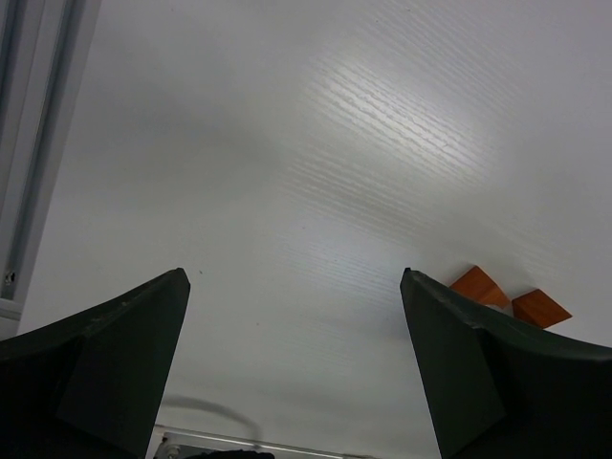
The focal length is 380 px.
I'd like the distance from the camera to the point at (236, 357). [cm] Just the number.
33
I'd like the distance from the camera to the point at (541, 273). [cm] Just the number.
35
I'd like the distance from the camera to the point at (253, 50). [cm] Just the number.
22
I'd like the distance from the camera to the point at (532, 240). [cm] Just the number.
33
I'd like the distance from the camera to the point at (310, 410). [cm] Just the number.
38
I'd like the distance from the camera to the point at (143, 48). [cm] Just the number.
21
